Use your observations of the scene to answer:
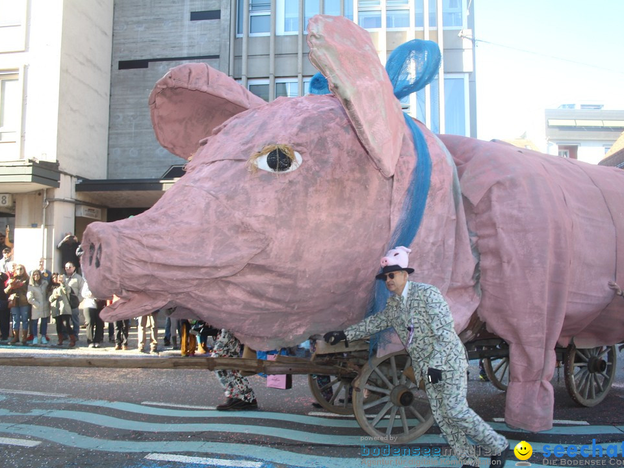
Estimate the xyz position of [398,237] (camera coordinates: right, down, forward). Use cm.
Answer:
(55, 2, 348)

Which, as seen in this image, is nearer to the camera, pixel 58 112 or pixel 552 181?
pixel 552 181

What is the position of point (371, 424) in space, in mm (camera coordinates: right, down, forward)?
(467, 1498, 4338)

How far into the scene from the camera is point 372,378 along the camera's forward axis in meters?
4.44

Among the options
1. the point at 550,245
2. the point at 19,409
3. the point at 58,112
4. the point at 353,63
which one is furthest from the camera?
the point at 58,112

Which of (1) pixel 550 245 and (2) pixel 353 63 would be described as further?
(1) pixel 550 245

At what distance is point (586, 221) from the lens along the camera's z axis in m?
4.21

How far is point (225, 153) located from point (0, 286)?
28.7ft

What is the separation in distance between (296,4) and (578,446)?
1377 cm

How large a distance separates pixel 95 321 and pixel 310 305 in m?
7.52

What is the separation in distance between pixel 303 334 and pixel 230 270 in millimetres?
707

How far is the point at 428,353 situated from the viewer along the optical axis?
350 cm

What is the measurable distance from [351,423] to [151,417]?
5.94ft

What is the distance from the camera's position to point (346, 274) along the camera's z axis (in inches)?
133

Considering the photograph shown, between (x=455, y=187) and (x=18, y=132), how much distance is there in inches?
481

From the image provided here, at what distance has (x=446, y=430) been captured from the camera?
3468 mm

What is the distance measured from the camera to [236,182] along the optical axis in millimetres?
3175

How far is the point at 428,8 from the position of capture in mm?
14520

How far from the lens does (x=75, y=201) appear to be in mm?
13630

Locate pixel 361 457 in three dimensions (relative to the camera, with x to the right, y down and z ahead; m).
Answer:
(0.35, 1.60, 3.94)

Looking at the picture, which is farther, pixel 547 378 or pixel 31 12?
pixel 31 12

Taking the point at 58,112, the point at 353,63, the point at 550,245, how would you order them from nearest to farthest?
the point at 353,63, the point at 550,245, the point at 58,112

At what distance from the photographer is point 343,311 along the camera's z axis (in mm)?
3562
